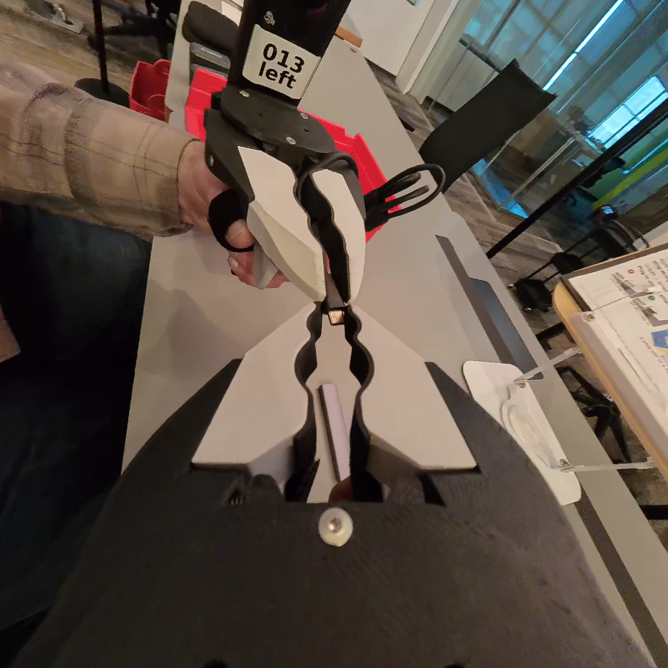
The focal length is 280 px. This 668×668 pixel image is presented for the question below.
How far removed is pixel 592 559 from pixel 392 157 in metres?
0.97

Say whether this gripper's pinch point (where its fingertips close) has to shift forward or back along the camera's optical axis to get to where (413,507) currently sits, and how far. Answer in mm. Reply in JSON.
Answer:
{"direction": "back", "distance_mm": 100}

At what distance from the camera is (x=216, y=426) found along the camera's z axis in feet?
0.23

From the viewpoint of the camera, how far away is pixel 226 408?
7.6cm

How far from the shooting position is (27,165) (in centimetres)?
20.1

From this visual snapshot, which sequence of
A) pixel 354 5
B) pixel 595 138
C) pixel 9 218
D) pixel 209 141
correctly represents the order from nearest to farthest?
1. pixel 209 141
2. pixel 9 218
3. pixel 354 5
4. pixel 595 138

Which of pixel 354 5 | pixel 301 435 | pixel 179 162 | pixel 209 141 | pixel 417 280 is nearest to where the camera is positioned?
pixel 301 435

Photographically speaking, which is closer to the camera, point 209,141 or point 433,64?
point 209,141

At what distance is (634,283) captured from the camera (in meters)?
0.36

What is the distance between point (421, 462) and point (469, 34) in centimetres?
605.0

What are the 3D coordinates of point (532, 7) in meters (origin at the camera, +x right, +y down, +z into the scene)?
(2.744, -4.506, 3.868)

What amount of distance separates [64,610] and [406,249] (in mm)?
624

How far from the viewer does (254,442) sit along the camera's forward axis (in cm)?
6.8

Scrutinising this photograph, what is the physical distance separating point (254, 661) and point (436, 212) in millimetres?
874

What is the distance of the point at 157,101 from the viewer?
3.813 feet

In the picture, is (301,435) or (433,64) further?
(433,64)

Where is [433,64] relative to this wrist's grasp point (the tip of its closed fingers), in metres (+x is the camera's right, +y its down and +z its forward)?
(1.464, -3.938, 3.964)

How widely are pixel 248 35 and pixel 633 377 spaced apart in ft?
1.50

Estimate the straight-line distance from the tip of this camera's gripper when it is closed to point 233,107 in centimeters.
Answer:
12.3

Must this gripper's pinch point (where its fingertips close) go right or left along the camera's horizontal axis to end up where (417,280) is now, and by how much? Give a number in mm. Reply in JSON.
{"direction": "right", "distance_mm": 164}

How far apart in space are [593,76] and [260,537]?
279.89 inches

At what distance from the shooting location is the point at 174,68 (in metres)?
0.58

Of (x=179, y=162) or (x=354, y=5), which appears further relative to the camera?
(x=354, y=5)

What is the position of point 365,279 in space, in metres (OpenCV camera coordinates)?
(0.055, -0.094, 0.482)

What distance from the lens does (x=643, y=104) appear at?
4.10 m

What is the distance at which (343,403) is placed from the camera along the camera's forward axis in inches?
13.50

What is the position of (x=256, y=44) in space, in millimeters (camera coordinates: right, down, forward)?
(-42, -158, 153)
